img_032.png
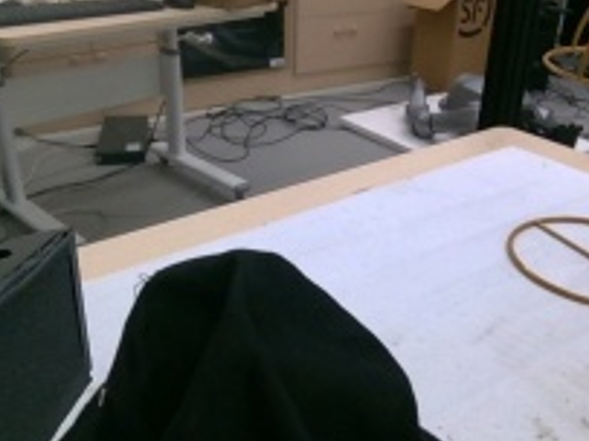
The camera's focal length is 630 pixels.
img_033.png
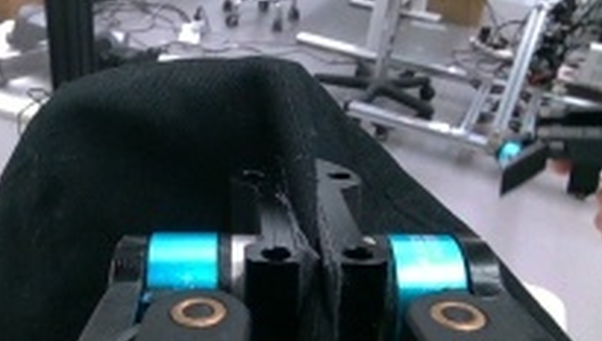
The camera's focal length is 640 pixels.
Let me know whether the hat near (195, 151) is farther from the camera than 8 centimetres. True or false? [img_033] True
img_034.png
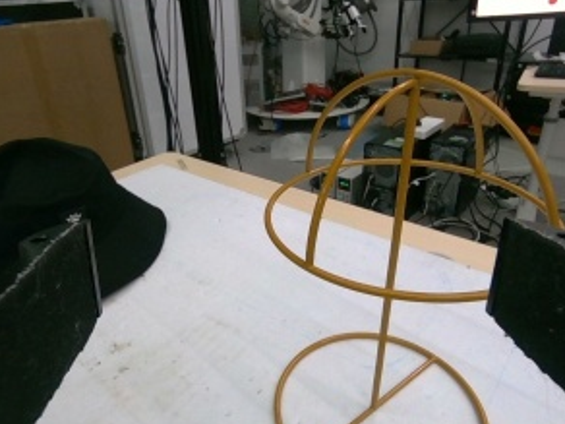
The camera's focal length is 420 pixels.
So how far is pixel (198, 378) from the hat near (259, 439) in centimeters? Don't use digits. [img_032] Three centimetres
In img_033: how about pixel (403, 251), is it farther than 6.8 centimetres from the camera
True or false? True
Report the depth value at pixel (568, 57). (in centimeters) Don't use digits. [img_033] Two hundred seventy-four centimetres
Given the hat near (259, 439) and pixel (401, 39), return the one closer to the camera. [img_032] The hat near (259, 439)
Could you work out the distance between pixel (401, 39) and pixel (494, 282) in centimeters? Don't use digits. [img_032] Three hundred seven centimetres
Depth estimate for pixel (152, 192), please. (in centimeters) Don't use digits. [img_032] Two hundred sixteen centimetres
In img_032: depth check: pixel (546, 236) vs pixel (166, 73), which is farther Pixel (166, 73)
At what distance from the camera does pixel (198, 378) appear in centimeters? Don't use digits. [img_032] Twenty-one centimetres
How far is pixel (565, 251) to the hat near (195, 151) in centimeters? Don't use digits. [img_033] One hundred eighty-four centimetres
